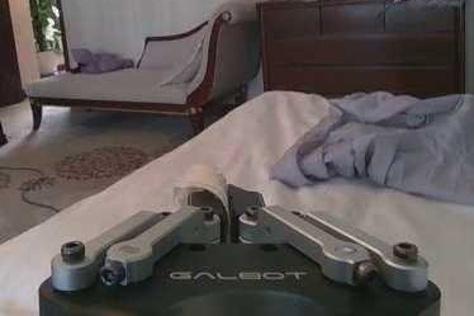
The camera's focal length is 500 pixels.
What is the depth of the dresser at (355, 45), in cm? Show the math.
True span ≈ 113.0 cm
Edges: (261, 45), (464, 45)
Span in the image = 464 − 261 = 203 px
Depth = focal length × true span ÷ span in the image = 500 × 113.0 ÷ 203 = 278.3 cm
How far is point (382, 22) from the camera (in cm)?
275.9
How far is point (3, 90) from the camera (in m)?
5.06
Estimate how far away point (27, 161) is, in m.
3.18
